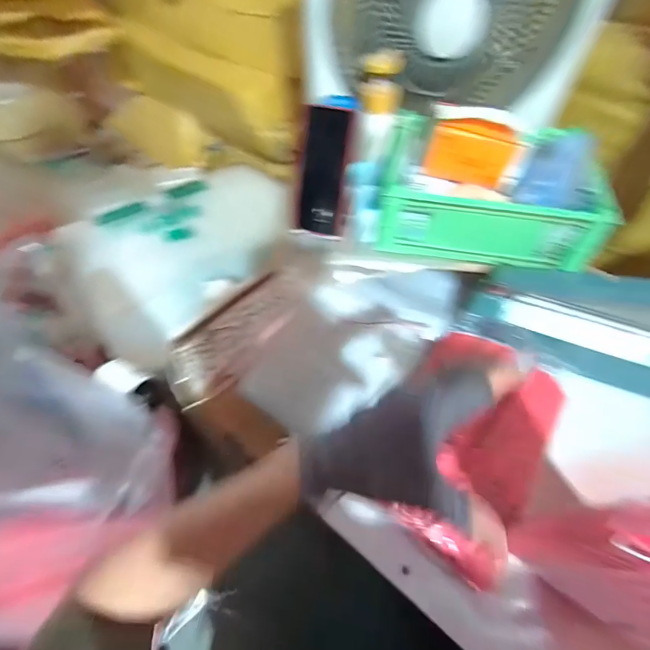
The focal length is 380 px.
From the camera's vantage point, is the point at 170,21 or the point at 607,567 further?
the point at 170,21

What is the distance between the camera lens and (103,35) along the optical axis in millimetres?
1075

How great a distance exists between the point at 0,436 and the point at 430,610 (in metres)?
0.58

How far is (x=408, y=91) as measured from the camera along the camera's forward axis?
1.888ft

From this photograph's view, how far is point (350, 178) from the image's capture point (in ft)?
1.97

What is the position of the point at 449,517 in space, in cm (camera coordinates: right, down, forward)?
(7.3, 11.2, 22.1)

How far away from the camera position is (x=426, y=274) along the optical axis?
2.067ft

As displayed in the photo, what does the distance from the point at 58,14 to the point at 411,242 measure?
1.12m

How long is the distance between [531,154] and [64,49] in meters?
1.27

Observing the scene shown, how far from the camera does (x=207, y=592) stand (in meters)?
0.78

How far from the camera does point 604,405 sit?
573 mm

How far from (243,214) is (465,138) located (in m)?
0.55

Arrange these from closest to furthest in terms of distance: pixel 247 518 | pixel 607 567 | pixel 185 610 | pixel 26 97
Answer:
pixel 247 518 → pixel 607 567 → pixel 185 610 → pixel 26 97

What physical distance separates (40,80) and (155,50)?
512 millimetres

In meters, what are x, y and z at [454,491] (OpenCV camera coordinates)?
(0.077, 0.099, 0.226)

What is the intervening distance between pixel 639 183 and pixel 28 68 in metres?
1.79

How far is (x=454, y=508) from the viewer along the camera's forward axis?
22.2 centimetres

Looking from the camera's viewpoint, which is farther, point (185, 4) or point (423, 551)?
point (185, 4)

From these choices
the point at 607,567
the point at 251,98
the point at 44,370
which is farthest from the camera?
the point at 251,98

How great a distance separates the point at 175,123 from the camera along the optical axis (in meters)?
1.47

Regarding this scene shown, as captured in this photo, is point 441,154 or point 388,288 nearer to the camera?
point 441,154

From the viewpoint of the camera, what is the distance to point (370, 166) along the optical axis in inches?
23.04

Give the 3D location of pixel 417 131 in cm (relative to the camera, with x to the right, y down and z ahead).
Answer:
(13.1, -27.5, 53.9)
